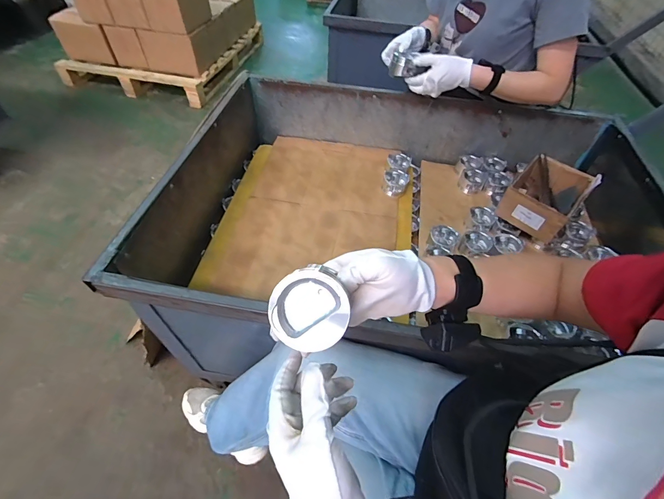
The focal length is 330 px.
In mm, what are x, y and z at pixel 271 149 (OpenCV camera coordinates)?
(-200, -329, 1097)

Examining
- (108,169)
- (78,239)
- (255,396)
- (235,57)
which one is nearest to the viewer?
(255,396)

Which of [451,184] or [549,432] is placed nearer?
[549,432]

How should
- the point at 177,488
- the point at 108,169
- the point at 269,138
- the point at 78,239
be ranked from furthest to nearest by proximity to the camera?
the point at 108,169 > the point at 78,239 > the point at 269,138 > the point at 177,488

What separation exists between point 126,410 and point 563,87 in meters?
1.54

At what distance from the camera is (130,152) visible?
1799 mm

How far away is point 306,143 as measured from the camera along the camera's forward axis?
110.7 centimetres

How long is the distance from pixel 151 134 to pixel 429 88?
1791 millimetres

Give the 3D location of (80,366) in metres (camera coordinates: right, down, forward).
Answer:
(-0.866, 0.403, 1.146)

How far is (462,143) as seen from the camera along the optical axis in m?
1.06

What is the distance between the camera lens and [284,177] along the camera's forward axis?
40.12 inches

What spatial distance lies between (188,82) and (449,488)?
2346 millimetres

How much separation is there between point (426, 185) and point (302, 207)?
15.59 inches

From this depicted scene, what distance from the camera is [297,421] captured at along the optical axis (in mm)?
288

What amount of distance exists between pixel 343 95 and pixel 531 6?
50.1 cm

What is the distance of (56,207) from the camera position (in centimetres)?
154.2

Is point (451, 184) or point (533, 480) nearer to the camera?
point (533, 480)

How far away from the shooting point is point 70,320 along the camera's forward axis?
1231mm

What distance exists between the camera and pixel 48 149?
1.90m

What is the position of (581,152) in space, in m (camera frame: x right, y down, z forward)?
(0.744, -0.290, 0.991)

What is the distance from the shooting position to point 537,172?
35.45 inches

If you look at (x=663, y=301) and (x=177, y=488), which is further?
(x=177, y=488)

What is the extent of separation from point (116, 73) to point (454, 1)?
2149 mm
